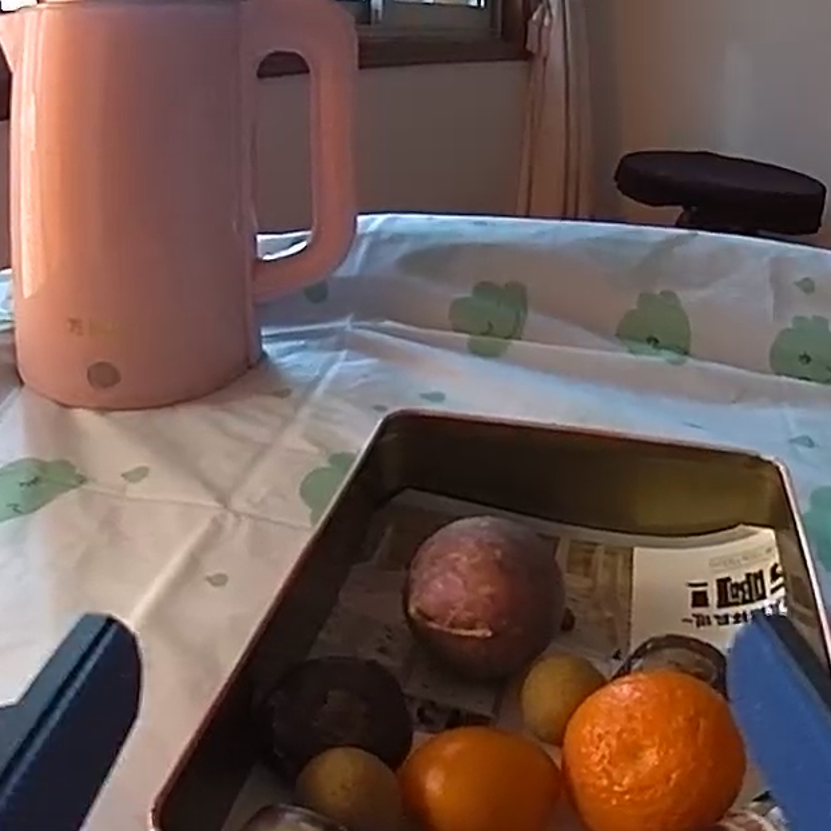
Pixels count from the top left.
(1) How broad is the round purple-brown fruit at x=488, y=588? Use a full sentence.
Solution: A grasp on the round purple-brown fruit at x=488, y=588 requires a jaw opening of about 4.6 centimetres.
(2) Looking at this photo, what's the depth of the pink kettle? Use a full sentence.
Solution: In this image, the depth of the pink kettle is roughly 37.7 centimetres.
